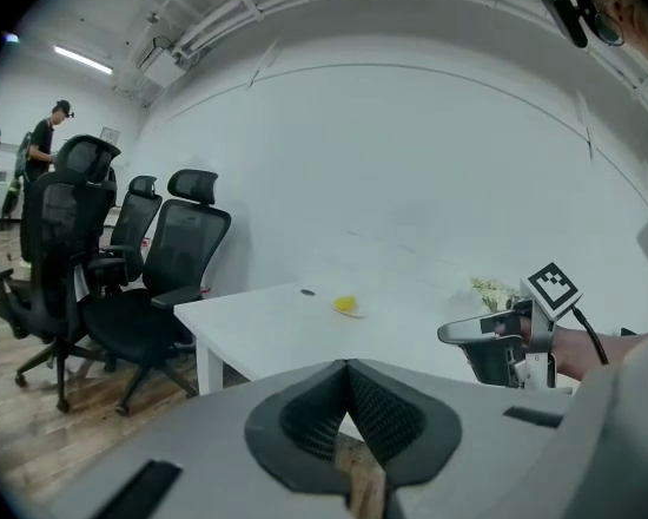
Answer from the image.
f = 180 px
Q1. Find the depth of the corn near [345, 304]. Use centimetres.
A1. Around 67.9 centimetres.

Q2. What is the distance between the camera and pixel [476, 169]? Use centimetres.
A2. Around 61.1 centimetres.

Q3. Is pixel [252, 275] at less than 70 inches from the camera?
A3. Yes.

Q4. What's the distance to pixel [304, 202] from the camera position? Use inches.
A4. Around 36.4 inches.

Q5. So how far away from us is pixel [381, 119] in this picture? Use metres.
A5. Around 0.779 metres.

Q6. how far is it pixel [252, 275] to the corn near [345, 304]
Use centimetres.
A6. Around 64.3 centimetres.

